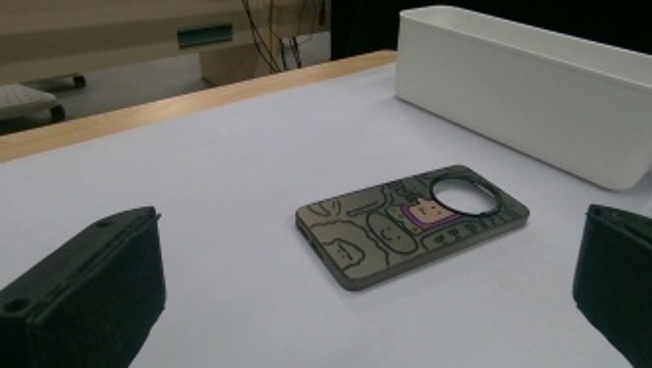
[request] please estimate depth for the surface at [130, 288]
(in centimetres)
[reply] About 7.5 cm
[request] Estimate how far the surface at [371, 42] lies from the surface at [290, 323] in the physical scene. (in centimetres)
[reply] About 145.8 cm
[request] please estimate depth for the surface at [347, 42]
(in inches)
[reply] About 64.8 in
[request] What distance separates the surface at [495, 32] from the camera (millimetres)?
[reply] About 477 mm
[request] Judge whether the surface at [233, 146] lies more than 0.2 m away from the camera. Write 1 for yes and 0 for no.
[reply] 1
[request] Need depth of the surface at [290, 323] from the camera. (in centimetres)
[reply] About 23.3 cm
